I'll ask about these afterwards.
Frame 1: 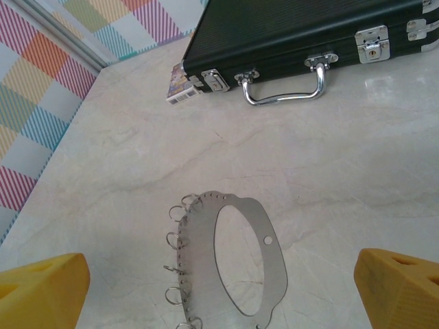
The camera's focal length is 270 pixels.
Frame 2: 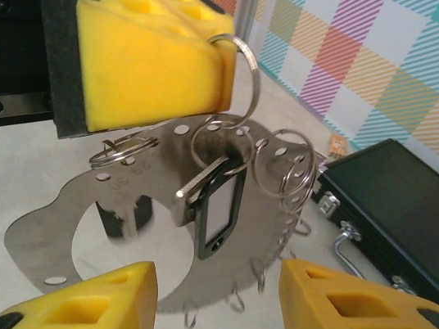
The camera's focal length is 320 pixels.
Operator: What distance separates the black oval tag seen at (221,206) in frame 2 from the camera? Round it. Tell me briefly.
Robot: The depth is 11 cm.
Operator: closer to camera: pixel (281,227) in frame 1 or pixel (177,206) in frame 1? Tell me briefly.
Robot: Should be pixel (281,227) in frame 1.
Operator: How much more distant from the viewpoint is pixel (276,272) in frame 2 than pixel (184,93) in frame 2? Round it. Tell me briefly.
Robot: It's 36 cm farther away.
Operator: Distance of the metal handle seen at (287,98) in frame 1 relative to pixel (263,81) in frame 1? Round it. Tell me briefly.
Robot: I'd say 6 cm.
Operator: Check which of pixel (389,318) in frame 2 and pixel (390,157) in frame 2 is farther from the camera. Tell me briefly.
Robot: I'd go with pixel (390,157) in frame 2.
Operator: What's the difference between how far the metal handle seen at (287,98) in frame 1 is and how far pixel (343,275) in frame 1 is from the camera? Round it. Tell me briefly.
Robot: The metal handle seen at (287,98) in frame 1 is 11 cm farther back.
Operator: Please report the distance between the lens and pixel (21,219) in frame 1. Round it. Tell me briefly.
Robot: Approximately 60 cm.
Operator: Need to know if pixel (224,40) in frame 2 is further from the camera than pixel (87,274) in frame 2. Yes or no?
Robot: no
